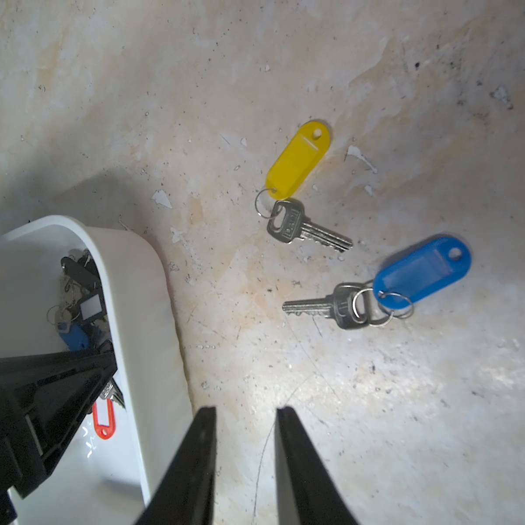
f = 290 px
Q1. Versus the blue tag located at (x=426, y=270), is the yellow-tagged key further right or further left in the image?
A1. left

Q2. Toward the blue tag, does the yellow-tagged key need to move up or down in the image?
A2. down

